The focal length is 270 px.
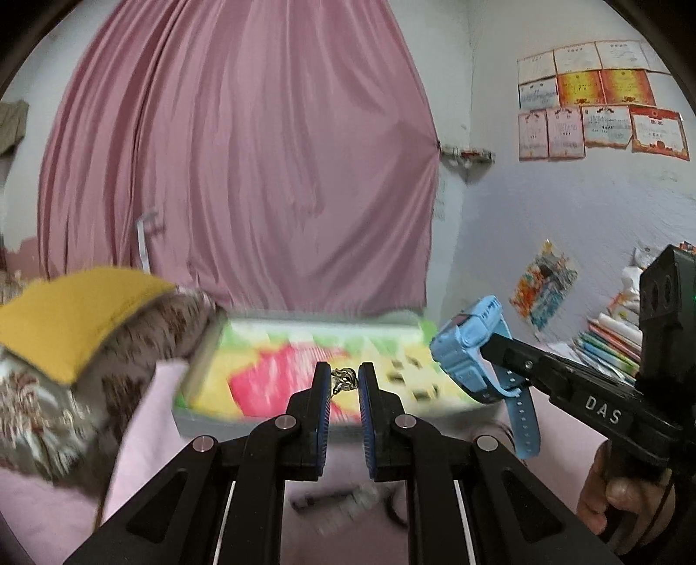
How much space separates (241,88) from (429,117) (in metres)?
0.998

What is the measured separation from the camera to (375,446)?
0.067 m

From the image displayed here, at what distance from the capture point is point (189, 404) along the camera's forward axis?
21.9 cm

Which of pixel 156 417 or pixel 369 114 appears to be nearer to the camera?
pixel 156 417

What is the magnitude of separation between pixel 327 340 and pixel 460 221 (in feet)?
4.499

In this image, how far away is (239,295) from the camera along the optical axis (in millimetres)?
1303

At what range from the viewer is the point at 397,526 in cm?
14.4

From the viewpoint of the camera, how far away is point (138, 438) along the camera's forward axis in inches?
6.54

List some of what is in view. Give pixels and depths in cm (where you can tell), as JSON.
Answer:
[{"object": "small gold metal trinket", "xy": [344, 379]}, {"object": "yellow cushion", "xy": [74, 313]}, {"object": "grey box", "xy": [261, 420]}, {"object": "pink curtain", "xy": [244, 174], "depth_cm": 110.3}]

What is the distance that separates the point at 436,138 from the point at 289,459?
5.169 ft

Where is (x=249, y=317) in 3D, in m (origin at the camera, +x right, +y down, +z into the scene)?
(-0.152, 0.024, 0.411)

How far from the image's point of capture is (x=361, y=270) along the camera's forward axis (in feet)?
4.547

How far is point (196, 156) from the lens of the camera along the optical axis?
100.1 centimetres

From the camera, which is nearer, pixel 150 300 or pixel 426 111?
pixel 150 300

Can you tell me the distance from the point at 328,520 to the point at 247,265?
1.257 metres

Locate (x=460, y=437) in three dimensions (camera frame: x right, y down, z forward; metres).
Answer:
(0.124, 0.144, 0.241)

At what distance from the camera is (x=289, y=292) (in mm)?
1354

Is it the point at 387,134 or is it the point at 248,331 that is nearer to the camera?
the point at 248,331
